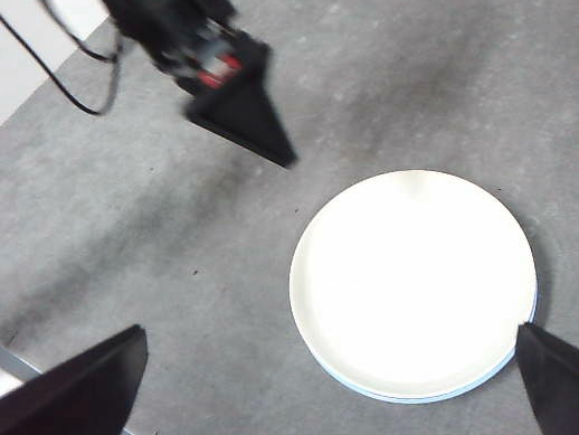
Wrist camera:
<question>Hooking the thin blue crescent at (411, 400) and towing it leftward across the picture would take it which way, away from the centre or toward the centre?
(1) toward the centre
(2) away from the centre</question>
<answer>1</answer>
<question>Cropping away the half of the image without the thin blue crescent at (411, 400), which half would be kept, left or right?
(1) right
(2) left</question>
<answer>1</answer>
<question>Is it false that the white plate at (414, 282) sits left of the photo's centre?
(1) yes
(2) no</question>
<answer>1</answer>
